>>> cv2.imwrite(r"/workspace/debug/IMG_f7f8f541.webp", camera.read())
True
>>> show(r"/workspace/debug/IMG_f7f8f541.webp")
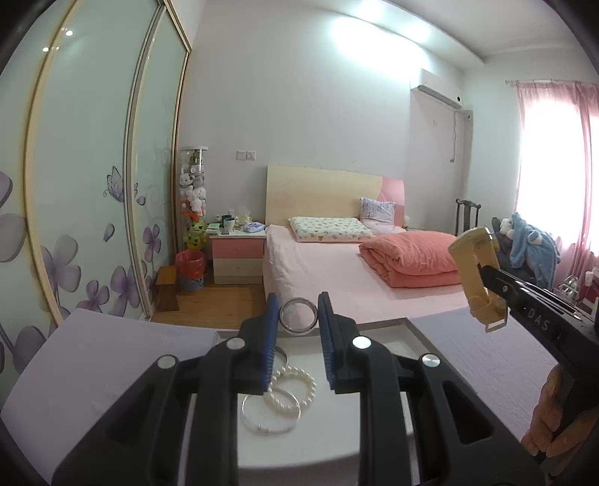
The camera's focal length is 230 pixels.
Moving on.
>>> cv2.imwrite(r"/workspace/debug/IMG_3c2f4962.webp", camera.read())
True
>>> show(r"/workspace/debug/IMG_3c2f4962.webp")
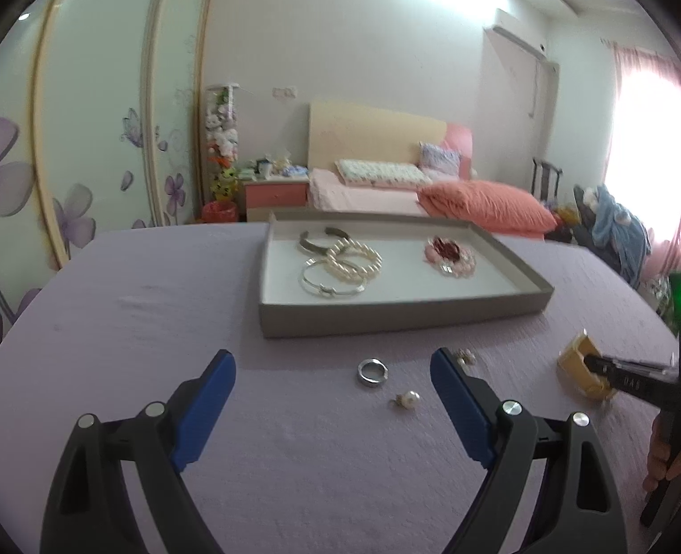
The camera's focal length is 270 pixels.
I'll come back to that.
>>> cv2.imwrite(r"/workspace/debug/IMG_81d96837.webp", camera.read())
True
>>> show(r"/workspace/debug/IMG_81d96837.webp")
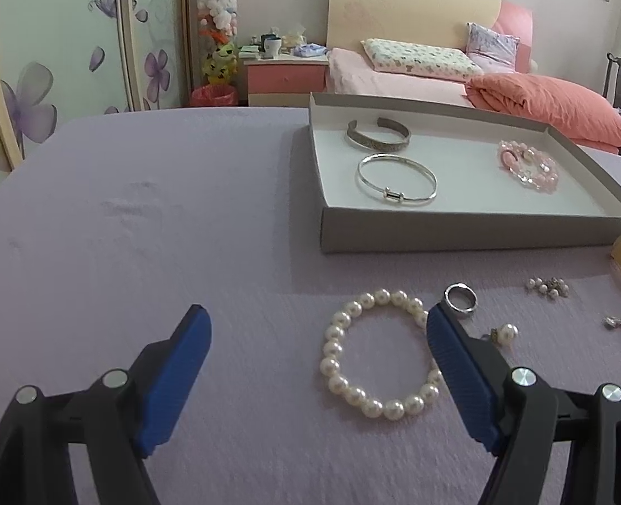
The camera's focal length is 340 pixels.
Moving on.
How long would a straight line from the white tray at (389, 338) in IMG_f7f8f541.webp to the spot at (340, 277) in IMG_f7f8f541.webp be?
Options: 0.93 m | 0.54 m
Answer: 0.93 m
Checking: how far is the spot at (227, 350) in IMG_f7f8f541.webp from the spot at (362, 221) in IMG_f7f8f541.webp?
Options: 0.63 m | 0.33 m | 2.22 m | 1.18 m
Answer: 2.22 m
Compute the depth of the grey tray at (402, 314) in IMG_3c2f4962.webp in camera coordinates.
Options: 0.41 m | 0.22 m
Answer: 0.22 m
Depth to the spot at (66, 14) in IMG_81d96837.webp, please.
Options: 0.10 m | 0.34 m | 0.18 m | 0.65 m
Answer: 0.65 m
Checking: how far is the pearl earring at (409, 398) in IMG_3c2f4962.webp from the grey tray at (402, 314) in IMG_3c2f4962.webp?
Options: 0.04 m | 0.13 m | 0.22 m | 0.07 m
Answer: 0.07 m
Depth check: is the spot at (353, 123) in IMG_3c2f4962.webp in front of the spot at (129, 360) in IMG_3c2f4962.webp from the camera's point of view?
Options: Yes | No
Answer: No
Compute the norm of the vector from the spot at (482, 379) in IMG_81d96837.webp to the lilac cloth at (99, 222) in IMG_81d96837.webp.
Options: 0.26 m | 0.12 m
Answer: 0.26 m
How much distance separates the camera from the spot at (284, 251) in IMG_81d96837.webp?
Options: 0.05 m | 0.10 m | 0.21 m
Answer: 0.21 m
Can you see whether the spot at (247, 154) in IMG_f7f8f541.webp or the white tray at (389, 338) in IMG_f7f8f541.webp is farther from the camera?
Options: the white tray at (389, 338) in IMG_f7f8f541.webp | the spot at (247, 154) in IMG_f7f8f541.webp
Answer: the spot at (247, 154) in IMG_f7f8f541.webp
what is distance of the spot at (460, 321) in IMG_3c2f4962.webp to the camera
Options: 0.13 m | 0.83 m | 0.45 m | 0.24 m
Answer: 0.24 m
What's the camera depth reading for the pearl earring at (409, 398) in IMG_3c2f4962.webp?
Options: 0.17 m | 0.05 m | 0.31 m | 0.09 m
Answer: 0.17 m
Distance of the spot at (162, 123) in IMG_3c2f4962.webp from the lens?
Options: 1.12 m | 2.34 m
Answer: 1.12 m
